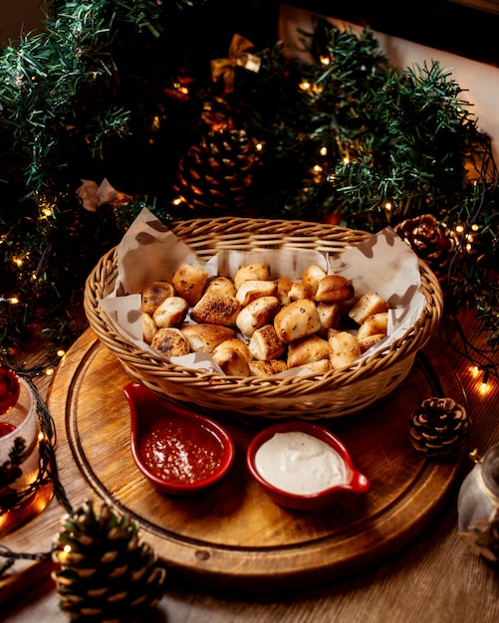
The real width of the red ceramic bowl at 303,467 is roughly 2.7 inches.
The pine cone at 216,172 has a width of 3.0 inches.
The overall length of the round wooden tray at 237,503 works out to 12.3 inches.
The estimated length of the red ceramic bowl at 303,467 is 3.9 inches.
